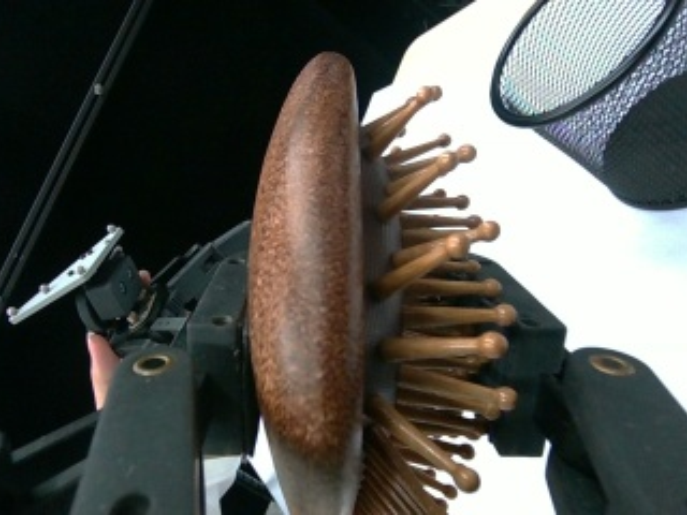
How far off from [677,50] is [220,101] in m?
1.231

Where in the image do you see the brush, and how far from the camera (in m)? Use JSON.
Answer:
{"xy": [308, 290], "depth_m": 0.061}

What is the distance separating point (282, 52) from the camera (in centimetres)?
135.7

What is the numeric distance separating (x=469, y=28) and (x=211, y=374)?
1.837 ft

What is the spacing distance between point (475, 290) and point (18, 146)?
122.0cm

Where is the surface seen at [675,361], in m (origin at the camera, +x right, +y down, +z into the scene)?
(0.148, 0.047, 0.216)

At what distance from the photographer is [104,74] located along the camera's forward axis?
1074mm

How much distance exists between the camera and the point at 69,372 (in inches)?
42.73

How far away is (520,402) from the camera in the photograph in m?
0.081

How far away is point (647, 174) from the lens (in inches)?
8.94

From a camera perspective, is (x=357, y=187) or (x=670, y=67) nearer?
(x=357, y=187)

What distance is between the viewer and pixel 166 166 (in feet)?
3.924

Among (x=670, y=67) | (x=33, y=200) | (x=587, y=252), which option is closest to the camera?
(x=670, y=67)

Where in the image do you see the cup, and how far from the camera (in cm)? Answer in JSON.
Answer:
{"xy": [615, 97], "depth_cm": 18.9}

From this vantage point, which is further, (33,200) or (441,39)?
(33,200)

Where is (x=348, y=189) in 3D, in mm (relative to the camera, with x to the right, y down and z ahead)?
(1, -10, 67)

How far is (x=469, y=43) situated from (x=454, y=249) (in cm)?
47.9

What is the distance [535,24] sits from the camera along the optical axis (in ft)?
0.795

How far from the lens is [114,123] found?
3.656ft
